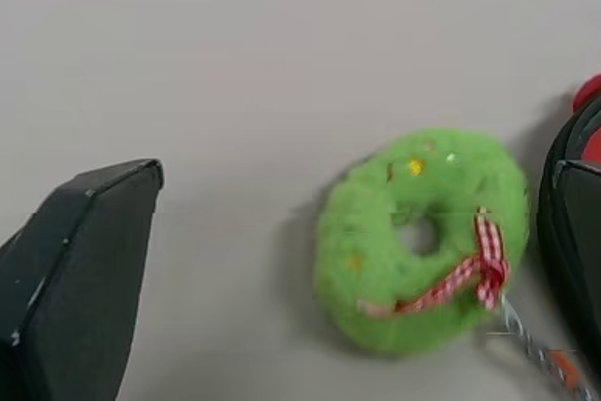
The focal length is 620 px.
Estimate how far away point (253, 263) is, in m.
0.18
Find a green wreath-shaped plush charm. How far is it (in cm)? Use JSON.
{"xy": [399, 300], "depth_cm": 16.1}
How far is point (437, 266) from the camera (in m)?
0.17
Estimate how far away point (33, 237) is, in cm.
7.0
